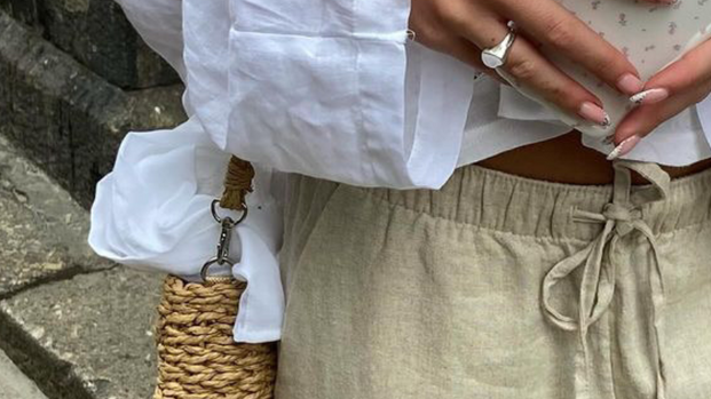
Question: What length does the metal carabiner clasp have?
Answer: 4.5cm

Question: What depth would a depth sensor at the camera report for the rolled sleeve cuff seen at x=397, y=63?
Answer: 100.3cm

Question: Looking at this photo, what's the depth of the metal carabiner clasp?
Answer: 115.7cm

